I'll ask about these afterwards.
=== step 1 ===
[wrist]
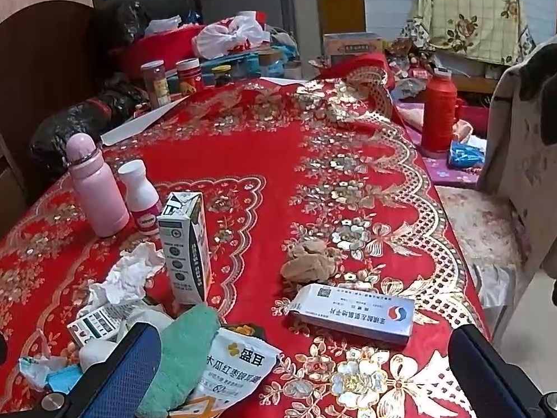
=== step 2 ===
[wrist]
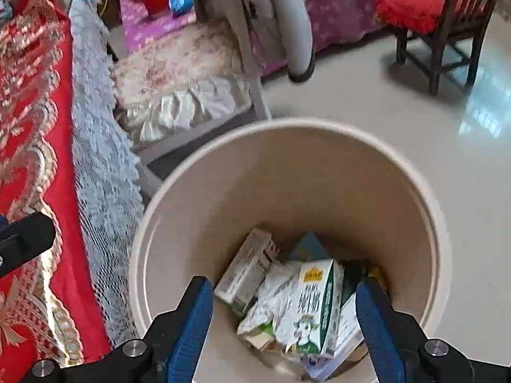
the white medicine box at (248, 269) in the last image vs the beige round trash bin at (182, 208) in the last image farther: The white medicine box
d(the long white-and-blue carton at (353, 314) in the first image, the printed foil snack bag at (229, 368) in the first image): 0.128 m
